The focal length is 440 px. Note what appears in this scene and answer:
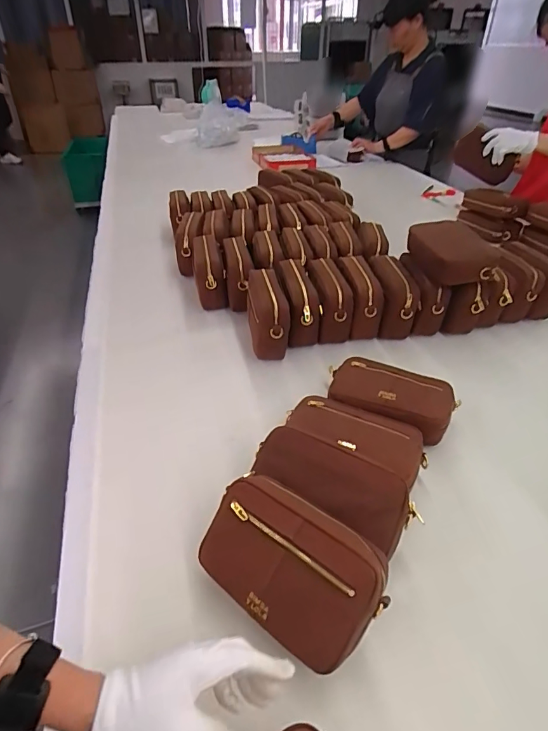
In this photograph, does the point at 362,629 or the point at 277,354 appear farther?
the point at 277,354

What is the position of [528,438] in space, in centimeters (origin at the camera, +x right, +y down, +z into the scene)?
(41.7, 11.9, 72.2)

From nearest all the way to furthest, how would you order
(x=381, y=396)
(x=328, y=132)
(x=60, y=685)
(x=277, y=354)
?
(x=60, y=685), (x=381, y=396), (x=277, y=354), (x=328, y=132)

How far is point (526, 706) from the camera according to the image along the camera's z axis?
0.446 meters

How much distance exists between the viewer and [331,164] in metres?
2.045

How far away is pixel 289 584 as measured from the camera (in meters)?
0.438

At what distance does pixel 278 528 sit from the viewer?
45.9cm

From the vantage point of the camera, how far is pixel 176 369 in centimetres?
84.6

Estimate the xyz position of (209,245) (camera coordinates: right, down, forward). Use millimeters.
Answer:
(-157, -290, 1050)

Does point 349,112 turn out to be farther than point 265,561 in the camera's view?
Yes

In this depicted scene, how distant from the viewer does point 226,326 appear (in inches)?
36.61

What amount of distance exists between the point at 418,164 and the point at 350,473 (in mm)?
2043

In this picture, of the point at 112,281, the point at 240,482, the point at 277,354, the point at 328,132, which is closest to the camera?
the point at 240,482

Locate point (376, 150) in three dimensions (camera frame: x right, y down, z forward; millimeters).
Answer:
(488, -1023, 2077)

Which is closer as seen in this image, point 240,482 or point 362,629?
point 362,629

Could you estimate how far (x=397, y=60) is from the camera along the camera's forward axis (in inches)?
81.53

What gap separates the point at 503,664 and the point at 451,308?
23.71 inches

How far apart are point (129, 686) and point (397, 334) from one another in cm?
75.2

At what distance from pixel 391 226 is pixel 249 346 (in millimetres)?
1109

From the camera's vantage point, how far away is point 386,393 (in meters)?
0.687

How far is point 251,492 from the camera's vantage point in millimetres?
488

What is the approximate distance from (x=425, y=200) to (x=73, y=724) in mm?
1792

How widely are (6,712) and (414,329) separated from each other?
2.733 feet
